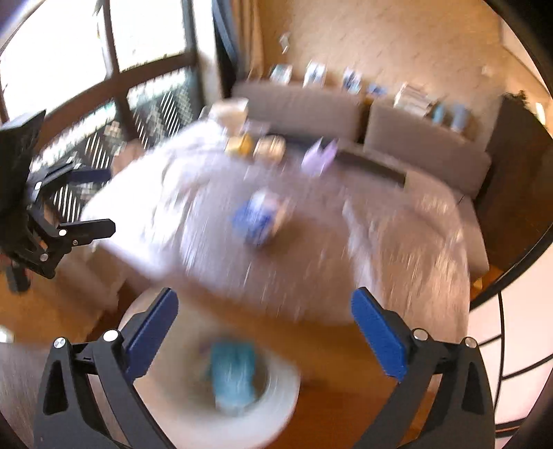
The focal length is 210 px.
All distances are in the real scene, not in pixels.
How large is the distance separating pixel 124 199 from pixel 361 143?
137.4 cm

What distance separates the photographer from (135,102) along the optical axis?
3.062 feet

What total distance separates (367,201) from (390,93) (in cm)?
135.0

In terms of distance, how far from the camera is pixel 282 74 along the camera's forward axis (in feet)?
4.058

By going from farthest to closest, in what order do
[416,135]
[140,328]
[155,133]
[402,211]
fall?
[155,133] > [416,135] > [402,211] > [140,328]

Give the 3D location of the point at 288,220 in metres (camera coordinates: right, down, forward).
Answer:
(0.029, -0.020, 0.312)

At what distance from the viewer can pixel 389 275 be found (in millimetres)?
246

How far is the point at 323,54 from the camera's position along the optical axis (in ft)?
3.454

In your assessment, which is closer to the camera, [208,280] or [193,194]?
[208,280]

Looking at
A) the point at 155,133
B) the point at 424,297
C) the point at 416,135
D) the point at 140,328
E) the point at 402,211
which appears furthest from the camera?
the point at 155,133

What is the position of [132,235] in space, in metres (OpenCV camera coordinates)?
(-0.228, 0.002, 0.306)

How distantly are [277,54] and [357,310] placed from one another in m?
1.733

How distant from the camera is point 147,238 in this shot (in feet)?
0.983

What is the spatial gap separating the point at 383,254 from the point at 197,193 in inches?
12.52

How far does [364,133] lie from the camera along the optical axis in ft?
3.869

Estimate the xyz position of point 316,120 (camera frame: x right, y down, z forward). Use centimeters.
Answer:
(30.6, -73.0, 120.6)

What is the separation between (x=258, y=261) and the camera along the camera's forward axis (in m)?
0.270

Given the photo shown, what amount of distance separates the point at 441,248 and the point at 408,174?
20.1cm

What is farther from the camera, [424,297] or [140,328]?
[424,297]

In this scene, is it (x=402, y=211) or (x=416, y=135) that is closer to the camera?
(x=402, y=211)

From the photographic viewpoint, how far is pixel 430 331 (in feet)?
0.614

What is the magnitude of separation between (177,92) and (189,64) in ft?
0.757

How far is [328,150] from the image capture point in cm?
37.5
